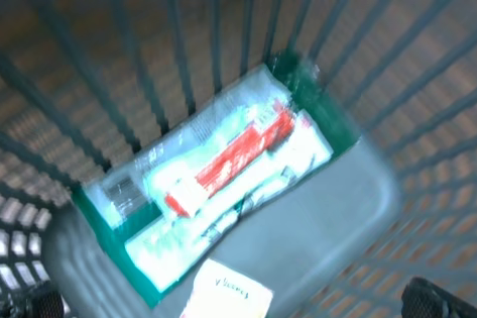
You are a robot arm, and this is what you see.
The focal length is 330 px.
Is the grey basket seen at (53, 84) positioned less than 8.3 centimeters from the arm's fingertips?
[A] Yes [B] No
B
